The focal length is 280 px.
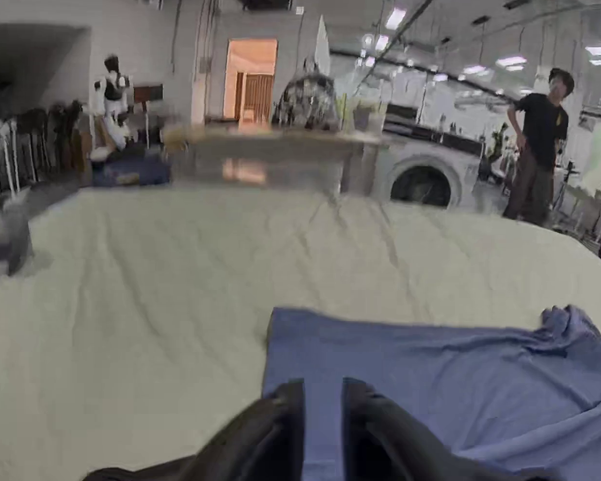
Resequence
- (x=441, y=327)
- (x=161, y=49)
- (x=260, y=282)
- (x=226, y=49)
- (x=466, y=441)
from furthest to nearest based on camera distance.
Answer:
(x=226, y=49), (x=161, y=49), (x=260, y=282), (x=441, y=327), (x=466, y=441)

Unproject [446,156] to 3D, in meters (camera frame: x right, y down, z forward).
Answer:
(0.761, -0.456, 1.290)

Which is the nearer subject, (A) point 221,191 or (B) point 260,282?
(B) point 260,282

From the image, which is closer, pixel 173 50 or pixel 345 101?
pixel 173 50

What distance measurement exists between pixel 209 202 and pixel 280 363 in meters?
0.530

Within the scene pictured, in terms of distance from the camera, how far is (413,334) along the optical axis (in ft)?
1.121

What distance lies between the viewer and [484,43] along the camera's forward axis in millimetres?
5285

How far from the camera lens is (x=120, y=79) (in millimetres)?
2663

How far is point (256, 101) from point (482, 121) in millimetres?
5947

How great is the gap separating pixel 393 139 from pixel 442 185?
0.397 metres

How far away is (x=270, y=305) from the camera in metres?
0.382

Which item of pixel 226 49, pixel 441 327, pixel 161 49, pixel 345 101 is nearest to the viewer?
pixel 441 327

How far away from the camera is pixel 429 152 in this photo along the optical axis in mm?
1293

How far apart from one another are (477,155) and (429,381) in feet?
4.700

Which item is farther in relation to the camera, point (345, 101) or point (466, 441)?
point (345, 101)

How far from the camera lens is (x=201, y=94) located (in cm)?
542.5

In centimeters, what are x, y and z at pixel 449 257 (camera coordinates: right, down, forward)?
(33.8, 3.4, 56.6)

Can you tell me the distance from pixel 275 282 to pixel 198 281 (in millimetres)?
122

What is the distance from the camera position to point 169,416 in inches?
8.42

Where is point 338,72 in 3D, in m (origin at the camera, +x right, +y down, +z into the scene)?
(0.978, -4.695, 6.765)

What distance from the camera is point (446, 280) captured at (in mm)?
481

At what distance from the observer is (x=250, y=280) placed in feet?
1.401

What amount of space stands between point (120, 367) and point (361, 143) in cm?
109.7
